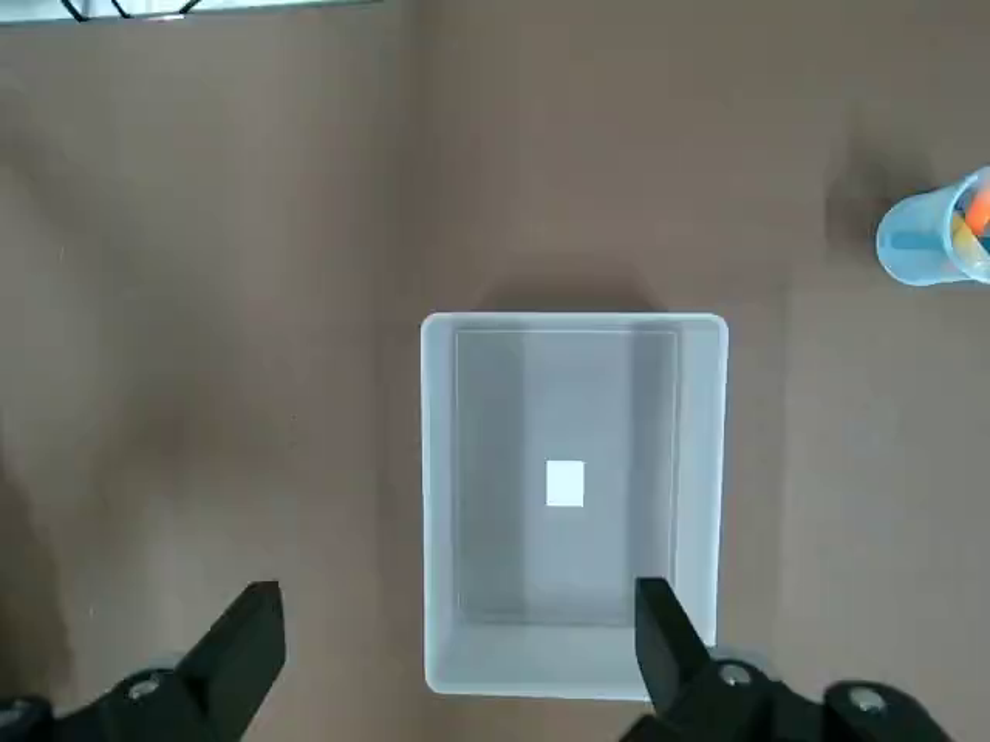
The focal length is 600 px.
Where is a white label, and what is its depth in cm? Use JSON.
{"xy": [565, 483], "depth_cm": 58.2}
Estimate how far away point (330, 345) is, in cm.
58.4
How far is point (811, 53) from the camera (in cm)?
53.4
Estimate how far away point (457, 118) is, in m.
0.558
